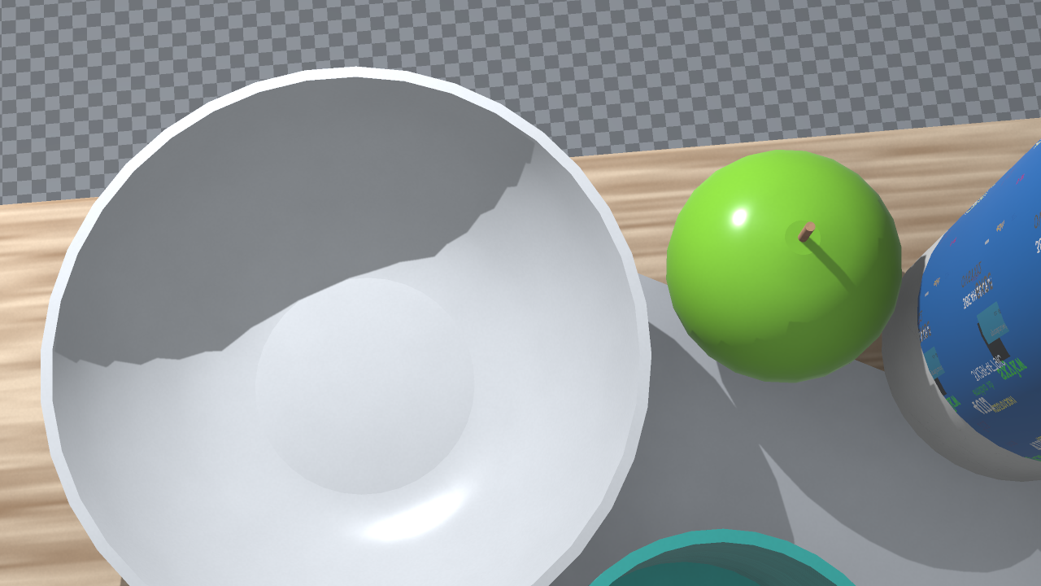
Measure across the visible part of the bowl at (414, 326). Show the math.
Physical size ≈ 15.6 cm
Edges: (45, 326), (648, 326)
Apparent size = 648 - 45 = 603 px
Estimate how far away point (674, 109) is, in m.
1.411
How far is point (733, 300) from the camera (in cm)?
38.0
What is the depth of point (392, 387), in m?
0.422
